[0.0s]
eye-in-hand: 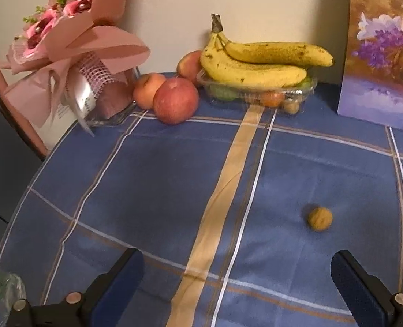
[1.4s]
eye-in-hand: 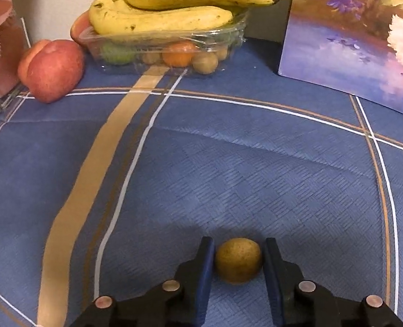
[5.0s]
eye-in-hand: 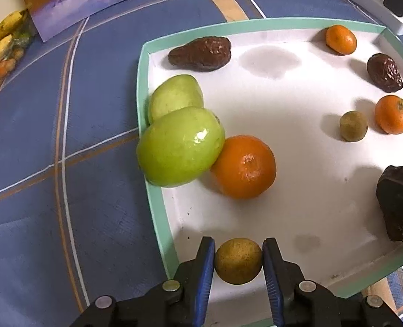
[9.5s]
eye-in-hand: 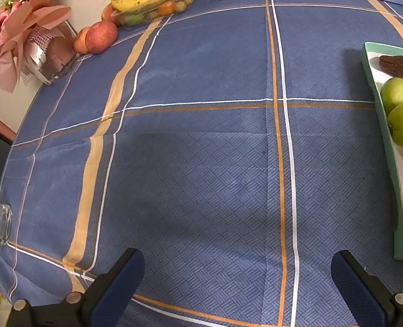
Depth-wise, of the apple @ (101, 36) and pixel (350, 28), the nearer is pixel (350, 28).
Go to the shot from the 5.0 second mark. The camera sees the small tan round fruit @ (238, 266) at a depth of 10.1 cm.
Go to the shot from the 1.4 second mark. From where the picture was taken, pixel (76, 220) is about 13.6 cm away.
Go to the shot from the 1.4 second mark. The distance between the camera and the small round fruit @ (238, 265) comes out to 10.2 cm.
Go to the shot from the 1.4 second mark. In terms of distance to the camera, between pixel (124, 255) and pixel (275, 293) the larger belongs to pixel (124, 255).
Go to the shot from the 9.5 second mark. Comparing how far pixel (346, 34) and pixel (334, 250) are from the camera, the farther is pixel (346, 34).
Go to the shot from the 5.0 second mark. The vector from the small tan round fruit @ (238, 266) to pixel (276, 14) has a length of 27.4 cm.
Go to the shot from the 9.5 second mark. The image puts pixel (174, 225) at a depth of 19.3 cm.
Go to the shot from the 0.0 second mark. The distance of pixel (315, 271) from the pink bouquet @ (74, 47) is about 39.2 cm.
